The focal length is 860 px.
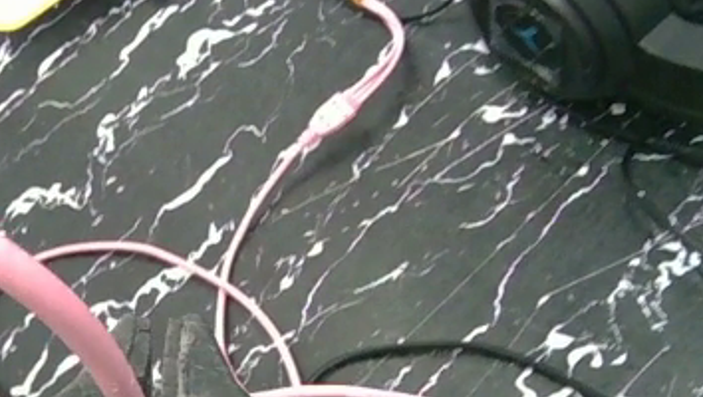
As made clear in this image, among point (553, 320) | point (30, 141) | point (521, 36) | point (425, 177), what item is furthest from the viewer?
point (30, 141)

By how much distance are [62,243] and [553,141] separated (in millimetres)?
281

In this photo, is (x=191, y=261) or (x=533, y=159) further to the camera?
(x=191, y=261)

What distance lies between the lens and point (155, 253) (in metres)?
0.46

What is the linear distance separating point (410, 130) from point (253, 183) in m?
0.09

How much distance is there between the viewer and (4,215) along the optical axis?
20.91 inches

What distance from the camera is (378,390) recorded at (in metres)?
0.38

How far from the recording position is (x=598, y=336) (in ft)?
1.20

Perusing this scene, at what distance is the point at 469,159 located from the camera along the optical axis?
0.43 metres

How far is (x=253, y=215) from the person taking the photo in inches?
18.10

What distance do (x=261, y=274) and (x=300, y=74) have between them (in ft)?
0.43

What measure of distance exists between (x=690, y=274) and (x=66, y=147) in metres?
0.37

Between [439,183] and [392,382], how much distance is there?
103mm

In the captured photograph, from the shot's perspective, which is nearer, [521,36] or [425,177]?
[521,36]

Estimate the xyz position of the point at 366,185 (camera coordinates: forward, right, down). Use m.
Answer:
(0.446, 0.006, -0.006)

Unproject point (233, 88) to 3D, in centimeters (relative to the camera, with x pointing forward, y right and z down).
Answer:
(51.9, -7.2, -6.6)

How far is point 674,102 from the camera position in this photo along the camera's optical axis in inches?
14.71

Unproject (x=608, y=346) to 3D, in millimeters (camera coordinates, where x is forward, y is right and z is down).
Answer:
(361, 100, 59)

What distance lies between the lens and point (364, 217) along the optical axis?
1.427 feet

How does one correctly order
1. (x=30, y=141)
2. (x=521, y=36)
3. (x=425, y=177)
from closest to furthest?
(x=521, y=36) < (x=425, y=177) < (x=30, y=141)

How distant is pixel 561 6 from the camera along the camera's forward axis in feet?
1.19

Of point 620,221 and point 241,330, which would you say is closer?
point 620,221

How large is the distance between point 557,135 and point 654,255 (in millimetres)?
76
